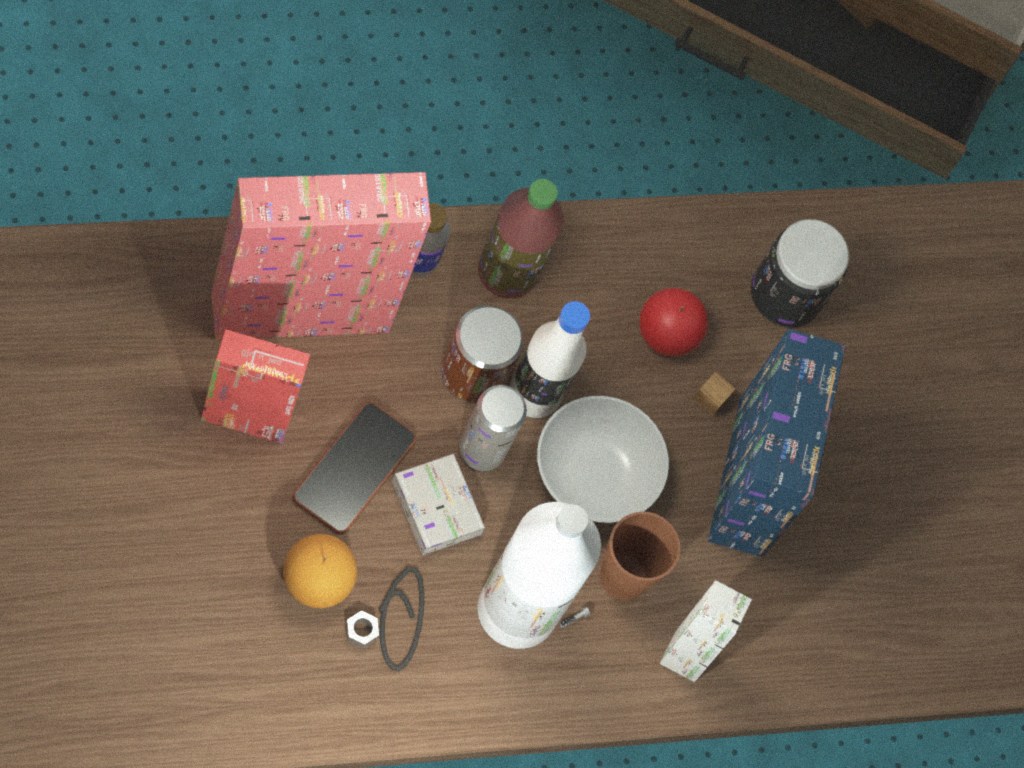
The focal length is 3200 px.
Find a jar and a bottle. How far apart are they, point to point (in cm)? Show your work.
Jar: pixel (800, 273), depth ~ 351.4 cm
Bottle: pixel (539, 574), depth ~ 321.5 cm
Gap in the image plane ~ 42.6 cm
Depth gap = 351.4 - 321.5 = 29.9 cm
Distance = sqrt(gap in the image plane**2 + depth gap**2) = sqrt(42.6**2 + 29.9**2) = 52.0 cm
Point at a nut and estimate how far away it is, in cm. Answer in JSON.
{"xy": [366, 620], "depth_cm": 340.3}
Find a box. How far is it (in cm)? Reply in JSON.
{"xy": [777, 443], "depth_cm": 333.5}
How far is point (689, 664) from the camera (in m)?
3.417
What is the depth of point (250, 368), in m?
3.299
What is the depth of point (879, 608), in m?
3.523
